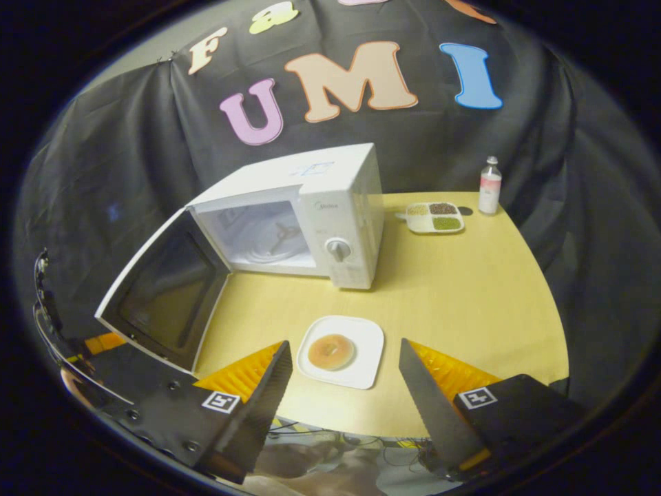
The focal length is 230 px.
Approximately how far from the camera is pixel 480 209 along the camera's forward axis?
52.1 centimetres

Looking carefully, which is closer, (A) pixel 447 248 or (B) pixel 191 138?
(A) pixel 447 248

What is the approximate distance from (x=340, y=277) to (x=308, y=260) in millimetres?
110

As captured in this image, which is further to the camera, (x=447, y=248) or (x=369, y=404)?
(x=447, y=248)

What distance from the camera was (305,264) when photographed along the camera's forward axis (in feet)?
1.603

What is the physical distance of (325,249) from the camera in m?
0.381

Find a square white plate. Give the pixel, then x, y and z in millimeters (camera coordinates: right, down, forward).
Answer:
[368, 351], at (60, 192, 320)

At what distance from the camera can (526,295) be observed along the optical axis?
0.289 m

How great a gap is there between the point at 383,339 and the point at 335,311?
4.73 inches

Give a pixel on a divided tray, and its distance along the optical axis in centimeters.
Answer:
(434, 218), 54.8 centimeters

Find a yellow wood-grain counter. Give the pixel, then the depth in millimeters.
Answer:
(467, 288), 359 millimeters

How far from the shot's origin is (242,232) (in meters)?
0.609

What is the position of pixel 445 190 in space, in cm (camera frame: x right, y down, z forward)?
(39.3, -23.0, 66.4)

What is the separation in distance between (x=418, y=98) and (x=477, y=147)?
253 millimetres

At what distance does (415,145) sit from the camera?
583mm

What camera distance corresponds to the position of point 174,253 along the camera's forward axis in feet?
1.261

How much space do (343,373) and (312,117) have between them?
76.1 centimetres

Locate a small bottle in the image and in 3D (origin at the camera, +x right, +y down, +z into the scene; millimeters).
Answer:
(489,186), at (423, -193, 454)

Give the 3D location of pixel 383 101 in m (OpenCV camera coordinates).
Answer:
(0.148, -0.497, 0.502)

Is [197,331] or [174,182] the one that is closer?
[197,331]

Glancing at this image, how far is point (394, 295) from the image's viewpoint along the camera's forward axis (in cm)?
40.4
